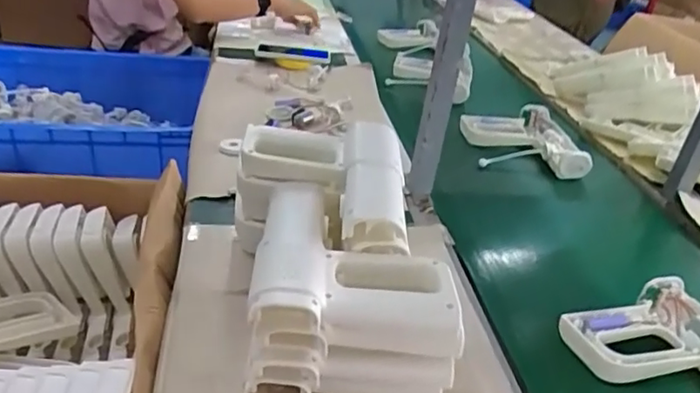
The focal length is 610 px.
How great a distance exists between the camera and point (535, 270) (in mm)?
1173

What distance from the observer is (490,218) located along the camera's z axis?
111.5 cm

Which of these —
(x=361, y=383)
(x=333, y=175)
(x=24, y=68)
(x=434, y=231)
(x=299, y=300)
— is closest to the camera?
(x=299, y=300)

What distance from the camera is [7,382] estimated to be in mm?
553

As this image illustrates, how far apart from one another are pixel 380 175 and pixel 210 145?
0.553 metres

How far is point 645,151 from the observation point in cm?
109.1

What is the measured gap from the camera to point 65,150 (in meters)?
1.140

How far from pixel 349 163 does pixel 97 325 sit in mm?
444

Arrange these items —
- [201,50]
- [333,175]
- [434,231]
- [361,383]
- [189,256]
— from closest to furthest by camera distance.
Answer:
[361,383]
[333,175]
[189,256]
[434,231]
[201,50]

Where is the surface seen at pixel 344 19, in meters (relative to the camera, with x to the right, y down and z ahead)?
(-0.018, -0.562, 1.947)

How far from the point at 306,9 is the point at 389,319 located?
133.8 cm

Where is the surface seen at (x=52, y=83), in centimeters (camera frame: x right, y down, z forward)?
(-68.6, -26.2, 141.4)

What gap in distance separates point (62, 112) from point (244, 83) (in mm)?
379

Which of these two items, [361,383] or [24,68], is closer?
[361,383]

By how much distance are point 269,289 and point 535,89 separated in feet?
3.819

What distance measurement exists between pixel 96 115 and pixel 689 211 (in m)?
1.131

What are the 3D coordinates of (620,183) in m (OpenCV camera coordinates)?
(0.471, -0.024, 1.069)

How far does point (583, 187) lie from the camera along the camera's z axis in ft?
3.566

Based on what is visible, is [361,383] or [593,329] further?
[593,329]

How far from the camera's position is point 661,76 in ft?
4.174

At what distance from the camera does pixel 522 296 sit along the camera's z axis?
3.942 feet

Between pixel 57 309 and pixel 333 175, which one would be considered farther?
pixel 57 309

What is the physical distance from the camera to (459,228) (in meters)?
1.138
